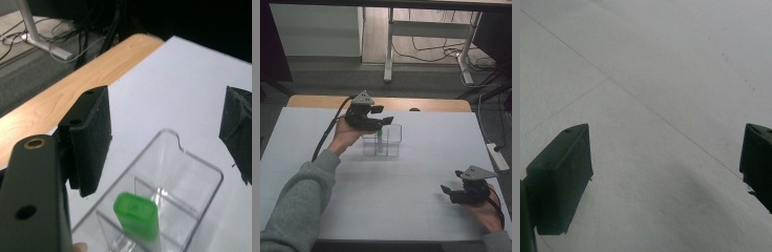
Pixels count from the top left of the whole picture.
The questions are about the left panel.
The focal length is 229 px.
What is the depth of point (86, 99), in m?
0.10
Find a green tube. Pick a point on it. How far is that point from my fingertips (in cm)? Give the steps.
Where the fingertips would meet: at (161, 116), depth ≈ 10.8 cm
Green tube: at (138, 214), depth ≈ 12.9 cm
Forward = object depth - fingertip depth = 12.9 - 10.8 = 2.1 cm
Right of the fingertips ≈ -1.2 cm
Down from the fingertips ≈ 5.5 cm
Total distance = √(forward² + right² + down²) = √(2.1² + (-1.2)² + 5.5²) = 6.0 cm
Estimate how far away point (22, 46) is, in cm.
170.6
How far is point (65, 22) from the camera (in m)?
2.02
